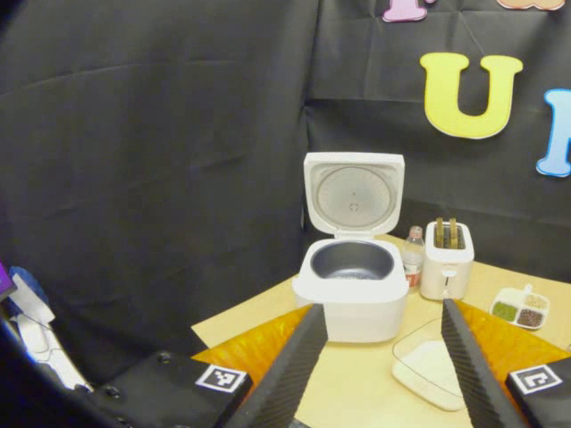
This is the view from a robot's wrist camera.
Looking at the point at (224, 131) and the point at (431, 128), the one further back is the point at (224, 131).
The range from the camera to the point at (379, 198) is 74 cm.
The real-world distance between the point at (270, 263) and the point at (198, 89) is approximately 88 cm.
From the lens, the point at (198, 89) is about 90 cm away.
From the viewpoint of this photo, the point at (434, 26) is 71 cm away.
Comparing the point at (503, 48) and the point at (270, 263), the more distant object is the point at (270, 263).
